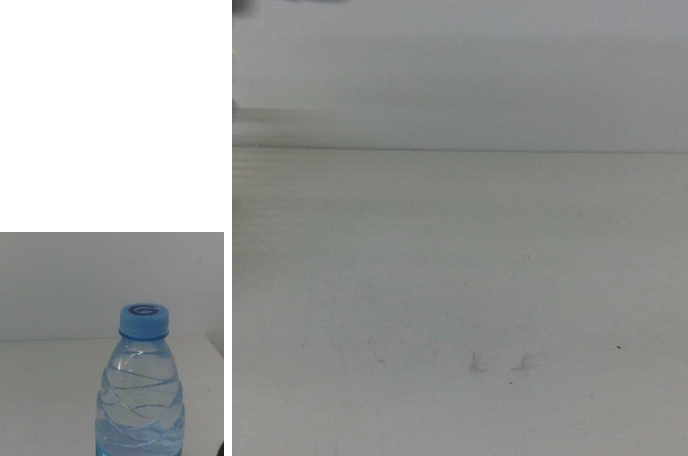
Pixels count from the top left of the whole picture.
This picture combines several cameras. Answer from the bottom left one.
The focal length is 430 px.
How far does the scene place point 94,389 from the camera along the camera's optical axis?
1.680 ft

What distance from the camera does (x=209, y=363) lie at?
57.3cm

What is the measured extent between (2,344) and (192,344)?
278 millimetres

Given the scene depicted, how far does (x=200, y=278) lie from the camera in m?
0.619

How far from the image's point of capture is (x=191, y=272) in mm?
614

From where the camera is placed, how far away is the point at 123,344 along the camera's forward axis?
0.275 metres

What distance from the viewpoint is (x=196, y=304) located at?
636 millimetres

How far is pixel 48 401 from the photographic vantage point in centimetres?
48.4

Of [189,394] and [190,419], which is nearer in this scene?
[190,419]

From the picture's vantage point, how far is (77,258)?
593mm

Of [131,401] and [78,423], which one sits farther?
[78,423]

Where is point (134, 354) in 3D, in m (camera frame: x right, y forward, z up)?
(0.014, 0.272, -0.007)

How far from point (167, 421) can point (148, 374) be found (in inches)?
1.44

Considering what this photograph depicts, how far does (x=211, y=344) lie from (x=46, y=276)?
0.252 meters

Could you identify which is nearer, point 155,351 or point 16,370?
point 155,351

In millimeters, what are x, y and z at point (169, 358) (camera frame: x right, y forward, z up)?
(37, 282, -9)

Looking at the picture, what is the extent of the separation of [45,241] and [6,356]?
0.167 metres
